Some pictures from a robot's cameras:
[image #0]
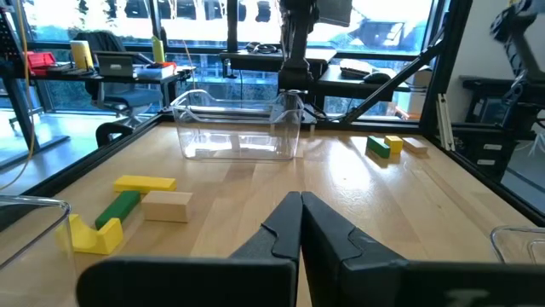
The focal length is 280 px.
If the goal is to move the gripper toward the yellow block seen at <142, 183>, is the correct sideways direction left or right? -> Left.
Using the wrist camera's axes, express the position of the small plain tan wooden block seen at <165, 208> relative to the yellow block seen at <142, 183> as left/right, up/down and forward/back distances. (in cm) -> Right 6.4 cm, then down 2.7 cm, then back 6.7 cm.
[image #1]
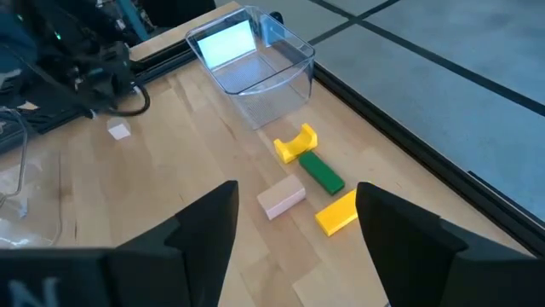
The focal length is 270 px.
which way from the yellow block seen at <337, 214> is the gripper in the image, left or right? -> Left.
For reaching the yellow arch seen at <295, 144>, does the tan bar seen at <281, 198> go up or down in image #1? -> Up.
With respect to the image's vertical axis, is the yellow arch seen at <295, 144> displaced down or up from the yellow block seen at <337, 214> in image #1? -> Up.
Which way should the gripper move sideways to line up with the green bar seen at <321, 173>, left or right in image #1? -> Right.
